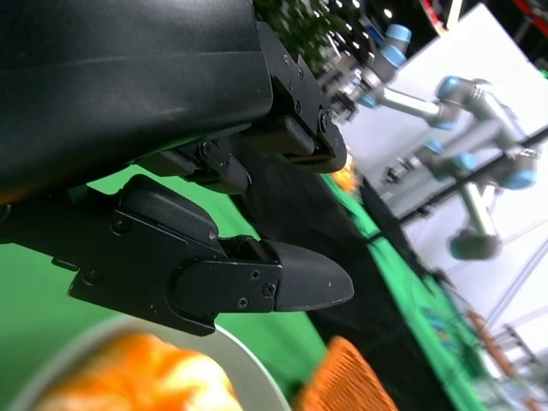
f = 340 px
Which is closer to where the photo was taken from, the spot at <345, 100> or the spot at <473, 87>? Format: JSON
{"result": "spot at <345, 100>"}

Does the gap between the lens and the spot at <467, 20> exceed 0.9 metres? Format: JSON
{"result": true}

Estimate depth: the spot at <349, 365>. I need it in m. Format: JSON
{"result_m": 0.441}

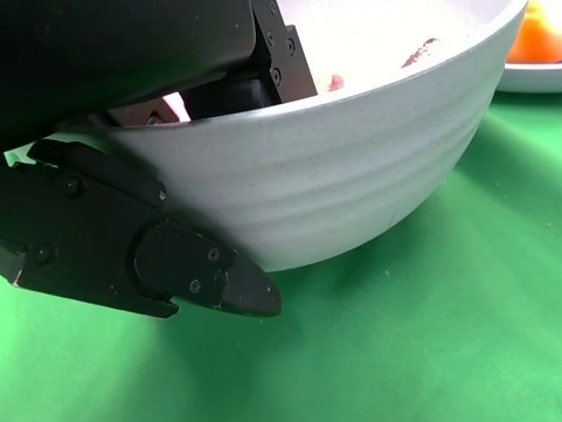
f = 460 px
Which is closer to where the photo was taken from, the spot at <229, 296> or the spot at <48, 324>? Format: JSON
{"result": "spot at <229, 296>"}

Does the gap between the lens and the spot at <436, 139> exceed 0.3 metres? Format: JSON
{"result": false}

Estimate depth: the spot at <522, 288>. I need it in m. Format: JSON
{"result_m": 0.165}

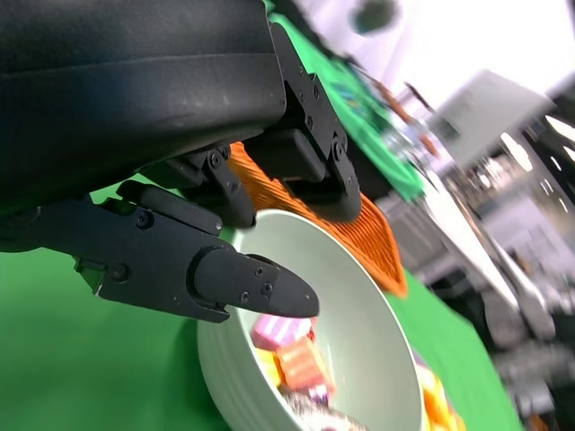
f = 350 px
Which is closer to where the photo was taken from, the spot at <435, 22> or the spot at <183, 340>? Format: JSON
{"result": "spot at <183, 340>"}

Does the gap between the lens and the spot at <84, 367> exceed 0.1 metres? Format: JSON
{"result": true}

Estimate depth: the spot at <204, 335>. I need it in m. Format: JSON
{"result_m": 0.223}

